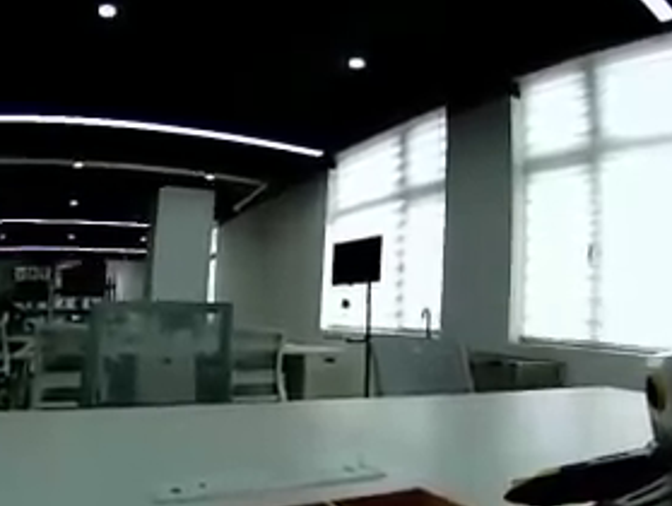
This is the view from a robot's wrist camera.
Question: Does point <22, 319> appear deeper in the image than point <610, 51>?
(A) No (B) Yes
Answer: B

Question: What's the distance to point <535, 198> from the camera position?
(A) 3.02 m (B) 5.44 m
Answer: A

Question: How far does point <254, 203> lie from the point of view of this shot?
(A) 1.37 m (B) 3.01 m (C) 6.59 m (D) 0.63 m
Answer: C

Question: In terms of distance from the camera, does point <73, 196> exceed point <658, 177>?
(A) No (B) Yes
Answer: B

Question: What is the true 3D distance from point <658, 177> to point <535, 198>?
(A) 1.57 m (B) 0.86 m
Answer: B

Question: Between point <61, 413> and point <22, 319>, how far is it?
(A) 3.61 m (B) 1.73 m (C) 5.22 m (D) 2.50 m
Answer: C

